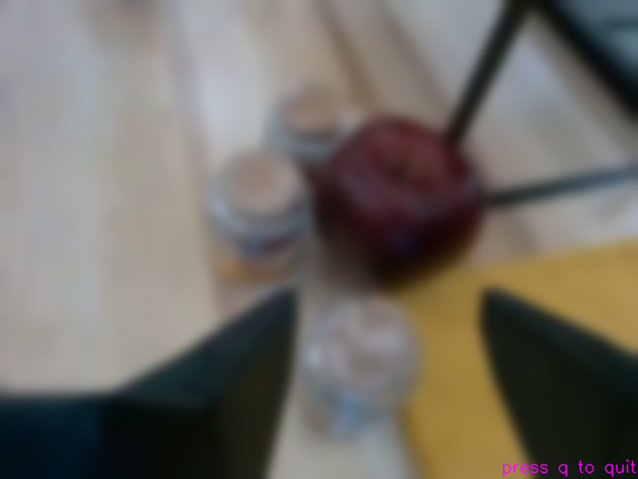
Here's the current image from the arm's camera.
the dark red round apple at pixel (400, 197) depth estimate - 6 inches
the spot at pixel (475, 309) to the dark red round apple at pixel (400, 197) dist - 3 inches
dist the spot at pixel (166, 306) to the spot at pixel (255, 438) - 5 inches
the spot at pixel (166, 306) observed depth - 8 inches
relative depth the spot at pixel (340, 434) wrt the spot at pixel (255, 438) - 3 inches
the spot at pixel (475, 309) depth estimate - 8 inches
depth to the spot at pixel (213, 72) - 11 inches
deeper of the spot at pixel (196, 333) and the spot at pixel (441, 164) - the spot at pixel (196, 333)
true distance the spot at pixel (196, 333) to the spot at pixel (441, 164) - 5 inches
